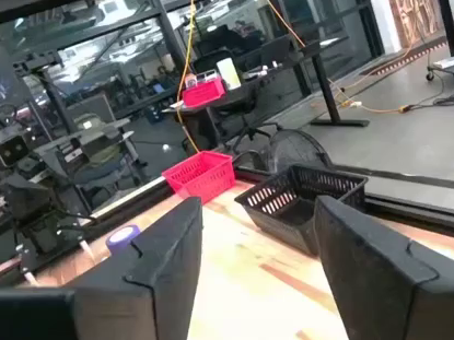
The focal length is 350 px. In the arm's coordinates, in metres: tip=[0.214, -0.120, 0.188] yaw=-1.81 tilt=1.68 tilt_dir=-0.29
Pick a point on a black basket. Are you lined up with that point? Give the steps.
Black basket: at (278, 202)
Where the gripper would land, going straight down: below the image
Gap right in the image ≈ -0.001 m
Gap up in the image ≈ 0.393 m
Image right, in the arm's axes = (cos(yaw), sin(yaw)) = (cos(-1.81), sin(-1.81)) = (-0.237, -0.972)
Image up, in the arm's axes = (-sin(yaw), cos(yaw)) = (0.972, -0.237)
Move = gap right * image right + gap up * image up = -0.001 * (-0.237, -0.972) + 0.393 * (0.972, -0.237) = (0.382, -0.092) m
Target = tip + move = (0.214, -0.120) + (0.382, -0.092) = (0.596, -0.212) m
Distance to move = sqrt(0.382^2 + (-0.092)^2) = 0.393 m
Lined up (within 0.02 m)? 0.393 >= 0.02, so no
